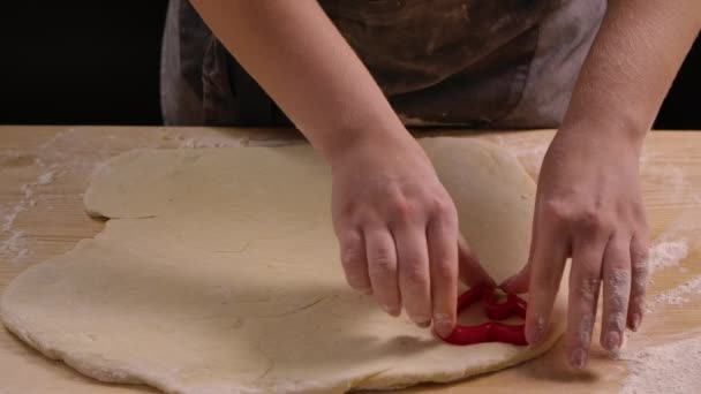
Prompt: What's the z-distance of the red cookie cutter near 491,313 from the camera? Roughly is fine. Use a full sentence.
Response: Relative to the camera, the red cookie cutter near 491,313 sits at a depth of 109cm.

